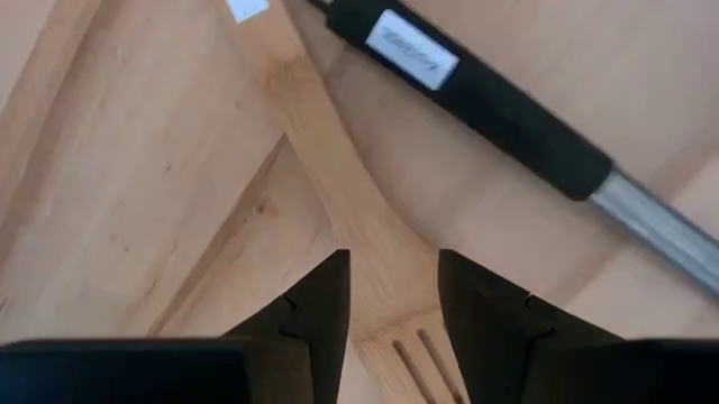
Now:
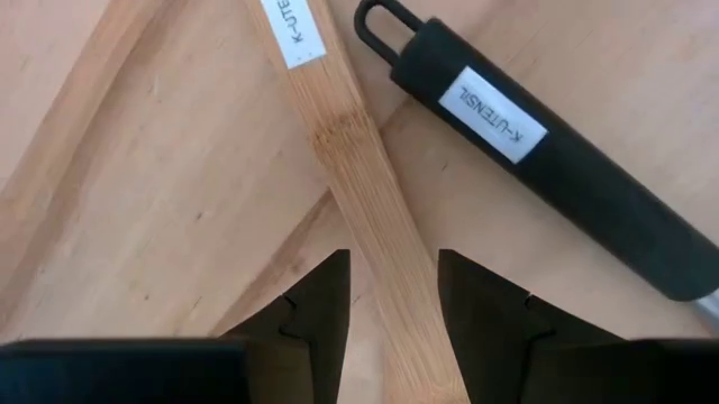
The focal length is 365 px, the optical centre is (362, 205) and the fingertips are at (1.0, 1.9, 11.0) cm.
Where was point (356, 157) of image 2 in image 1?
[304, 99]
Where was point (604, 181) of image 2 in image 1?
[509, 99]
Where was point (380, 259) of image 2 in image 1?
[337, 198]
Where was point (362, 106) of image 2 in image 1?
[304, 52]
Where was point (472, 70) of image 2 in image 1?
[392, 11]
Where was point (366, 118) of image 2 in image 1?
[309, 63]
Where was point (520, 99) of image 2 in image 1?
[433, 32]
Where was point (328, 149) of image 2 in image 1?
[279, 94]
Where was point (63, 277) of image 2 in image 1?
[44, 238]
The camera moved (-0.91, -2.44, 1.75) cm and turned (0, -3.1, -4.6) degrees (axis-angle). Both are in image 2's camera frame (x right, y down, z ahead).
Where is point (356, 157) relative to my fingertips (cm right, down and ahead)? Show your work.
Same point in image 1: (304, 99)
Lens distortion: small
Corrected for the turn = (304, 99) rotated by (0, 3.1, 4.6) degrees = (333, 96)
Disparity in y = 96 - 157 = -61 px
Pixels from centre = 96 - 205 = -109 px
Depth = (focal length × move down - pixels from centre × move ahead) / disparity = (365 × (-2.44) - (-109) × 1.75) / (-61) = (-890.6 - (-190.75)) / (-61) = -699.85 / (-61) = 11.5 cm
Right of the camera = (x - centre x) × depth / focal length = (356 - 362) × 11.5 / 365 = -0.2 cm
Down from the camera = (y - centre y) × depth / focal length = (157 - 205) × 11.5 / 365 = -1.5 cm
Offset = (right, down, depth) - fingertips = (-0.2, -1.5, 11.5) - (1.0, 1.9, 11.0) = (-1.2, -3.4, 0.5) cm
Is that point where the fingertips would close? no
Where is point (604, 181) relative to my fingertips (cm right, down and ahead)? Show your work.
Same point in image 1: (509, 99)
Lens distortion: small
Corrected for the turn = (509, 99) rotated by (0, 3.1, 4.6) degrees = (541, 110)
Disparity in y = 110 - 181 = -71 px
Pixels from centre = 110 - 205 = -95 px
Depth = (focal length × move down - pixels from centre × move ahead) / disparity = (365 × (-2.44) - (-95) × 1.75) / (-71) = (-890.6 - (-166.25)) / (-71) = -724.35 / (-71) = 10.2 cm
Right of the camera = (x - centre x) × depth / focal length = (604 - 362) × 10.2 / 365 = 6.8 cm
Down from the camera = (y - centre y) × depth / focal length = (181 - 205) × 10.2 / 365 = -0.7 cm
Offset = (right, down, depth) - fingertips = (6.8, -0.7, 10.2) - (1.0, 1.9, 11.0) = (5.8, -2.6, -0.8) cm
Is that point where the fingertips would close? no
